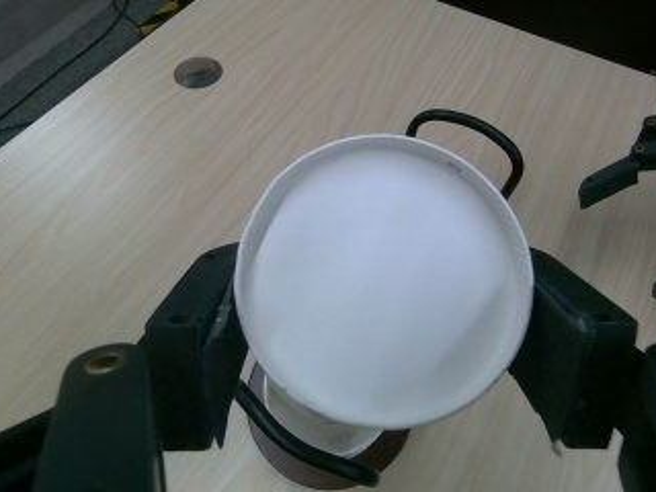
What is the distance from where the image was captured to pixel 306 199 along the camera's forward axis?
0.083 m

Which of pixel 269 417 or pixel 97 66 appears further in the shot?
pixel 97 66

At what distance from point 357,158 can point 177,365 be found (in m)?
0.048

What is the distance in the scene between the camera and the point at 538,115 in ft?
1.401

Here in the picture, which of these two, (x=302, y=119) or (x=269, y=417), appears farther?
(x=302, y=119)

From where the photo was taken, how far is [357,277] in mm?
79

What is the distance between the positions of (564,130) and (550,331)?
407 mm

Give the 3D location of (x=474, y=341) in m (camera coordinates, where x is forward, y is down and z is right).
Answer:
(0.078, 0.017, 0.026)

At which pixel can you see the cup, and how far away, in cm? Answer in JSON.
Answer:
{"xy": [386, 277], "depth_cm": 7.9}

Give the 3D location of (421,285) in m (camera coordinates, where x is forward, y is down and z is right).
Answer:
(0.079, 0.007, 0.017)

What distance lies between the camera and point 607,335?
68 millimetres

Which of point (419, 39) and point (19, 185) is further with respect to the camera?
point (419, 39)

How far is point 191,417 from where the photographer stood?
71 mm

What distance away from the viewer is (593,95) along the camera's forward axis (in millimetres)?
442

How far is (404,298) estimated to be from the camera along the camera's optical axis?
7.9 cm

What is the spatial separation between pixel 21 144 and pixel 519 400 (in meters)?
0.459

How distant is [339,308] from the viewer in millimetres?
79

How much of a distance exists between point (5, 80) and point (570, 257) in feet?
5.699
